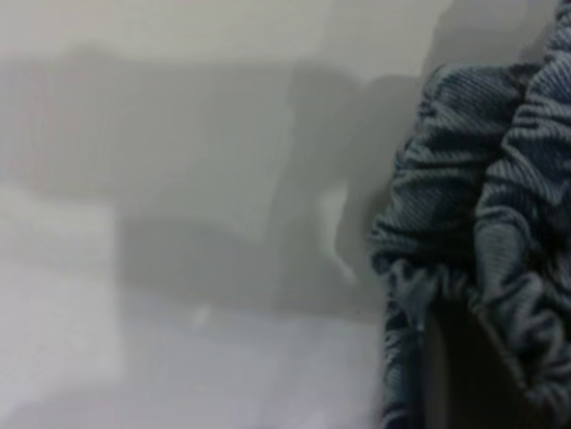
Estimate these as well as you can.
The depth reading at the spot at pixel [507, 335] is 11.8 cm.
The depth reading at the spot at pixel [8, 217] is 17.5 cm.
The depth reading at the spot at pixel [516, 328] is 11.6 cm.
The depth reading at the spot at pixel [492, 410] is 8.4 cm.
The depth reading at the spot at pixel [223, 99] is 18.5 cm.
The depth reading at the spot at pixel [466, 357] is 10.1 cm.
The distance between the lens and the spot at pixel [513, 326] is 11.7 cm.
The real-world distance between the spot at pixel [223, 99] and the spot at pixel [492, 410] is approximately 13.4 cm.
